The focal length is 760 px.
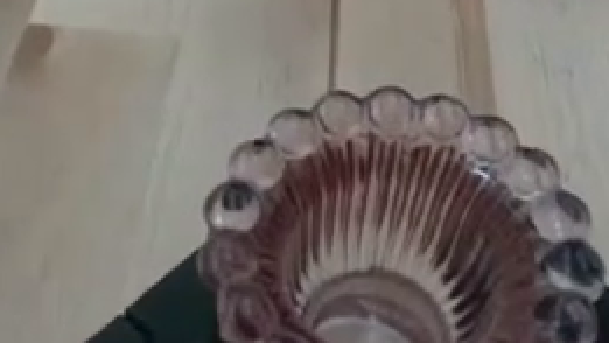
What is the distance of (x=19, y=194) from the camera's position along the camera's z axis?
0.177 meters

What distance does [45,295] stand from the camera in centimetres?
16.3

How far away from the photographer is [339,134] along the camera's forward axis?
84 mm

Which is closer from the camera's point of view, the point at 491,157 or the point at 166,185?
the point at 491,157

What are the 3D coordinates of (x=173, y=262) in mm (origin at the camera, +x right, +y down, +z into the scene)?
(-29, 20, 170)

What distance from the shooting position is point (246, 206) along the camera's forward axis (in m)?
0.078

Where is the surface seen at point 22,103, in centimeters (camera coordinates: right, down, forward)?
(-7.2, -1.7, 19.2)

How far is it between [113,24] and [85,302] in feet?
0.280

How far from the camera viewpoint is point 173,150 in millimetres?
188

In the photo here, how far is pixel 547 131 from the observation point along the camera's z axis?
200mm

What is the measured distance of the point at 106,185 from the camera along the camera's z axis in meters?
0.180

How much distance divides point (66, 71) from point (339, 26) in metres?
0.077

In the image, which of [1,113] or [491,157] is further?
[1,113]

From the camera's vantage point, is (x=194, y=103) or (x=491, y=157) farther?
(x=194, y=103)

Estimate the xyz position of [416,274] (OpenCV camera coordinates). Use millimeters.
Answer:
(14, 12, 93)

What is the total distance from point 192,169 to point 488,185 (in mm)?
113

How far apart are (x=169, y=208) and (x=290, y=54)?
5.9 centimetres

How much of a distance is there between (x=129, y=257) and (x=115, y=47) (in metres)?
0.066

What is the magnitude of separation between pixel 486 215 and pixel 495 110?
0.414 feet

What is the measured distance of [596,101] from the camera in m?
0.208

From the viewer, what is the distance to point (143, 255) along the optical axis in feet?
0.557
